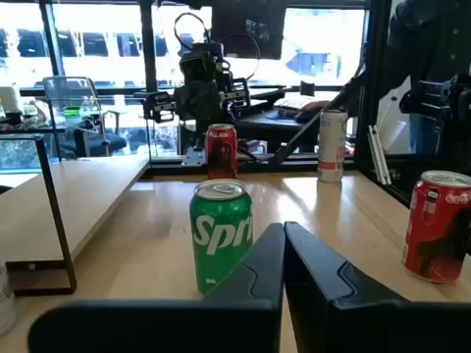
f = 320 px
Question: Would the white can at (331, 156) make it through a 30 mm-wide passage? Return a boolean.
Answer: false

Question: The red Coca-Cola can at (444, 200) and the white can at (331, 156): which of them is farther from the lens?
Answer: the white can

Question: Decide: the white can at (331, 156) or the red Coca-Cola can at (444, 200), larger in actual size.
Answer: the white can

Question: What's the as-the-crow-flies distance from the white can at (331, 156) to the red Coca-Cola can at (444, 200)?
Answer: 356 mm

